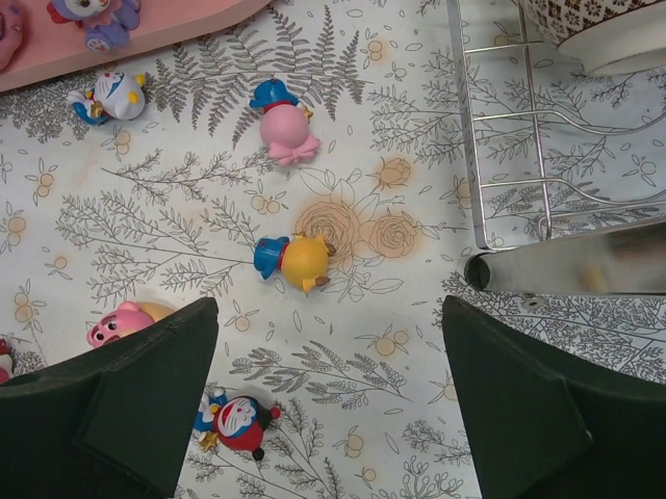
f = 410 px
If the photo were flipped horizontally, which side would the purple bunny toy be on, left or right?
Right
Sweeping your eyes across the image from left to right, which do you reach first, the blue hat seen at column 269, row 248 or the purple bunny toy?
The purple bunny toy
If you ran np.fliplr on the photo, which side would the floral-print table cover seen at column 149, row 208 appear on, right or left?
Right
